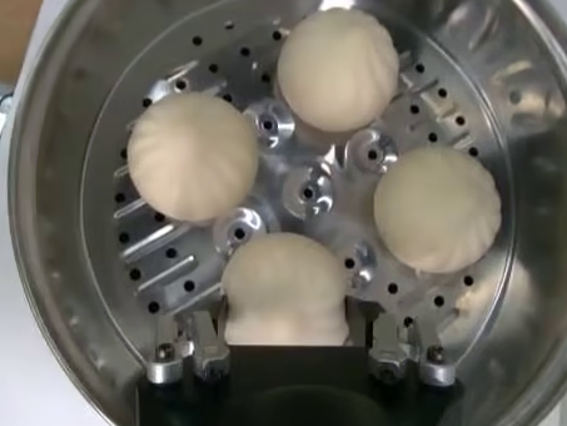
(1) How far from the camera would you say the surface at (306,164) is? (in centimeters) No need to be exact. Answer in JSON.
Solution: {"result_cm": 26}
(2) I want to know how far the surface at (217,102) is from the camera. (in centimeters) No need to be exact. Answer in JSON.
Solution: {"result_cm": 23}
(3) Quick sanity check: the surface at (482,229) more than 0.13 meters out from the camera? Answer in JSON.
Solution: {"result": true}
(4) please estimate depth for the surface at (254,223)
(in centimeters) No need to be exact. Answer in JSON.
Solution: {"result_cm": 25}
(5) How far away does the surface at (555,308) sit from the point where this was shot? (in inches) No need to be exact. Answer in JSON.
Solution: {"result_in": 8}
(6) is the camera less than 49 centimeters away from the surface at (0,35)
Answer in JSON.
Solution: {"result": false}
